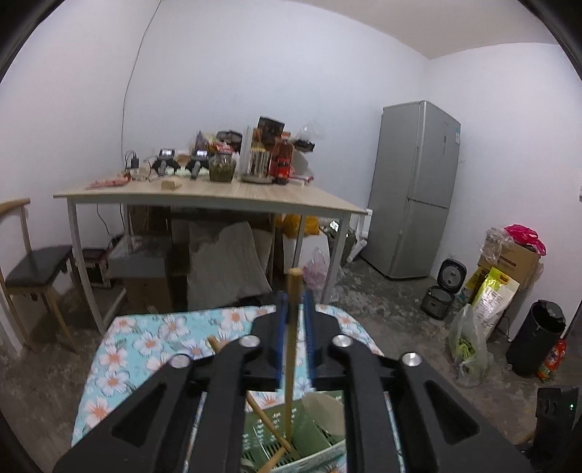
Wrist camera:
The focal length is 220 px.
closer to camera (pixel (x=288, y=92) vs pixel (x=443, y=388)): Pixel (x=443, y=388)
sensor-to-pixel (x=369, y=207) distance: 218cm
pixel (x=330, y=172) camera distance: 204cm
estimated depth of pixel (x=305, y=143): 167cm
measured depth of pixel (x=200, y=388): 6cm
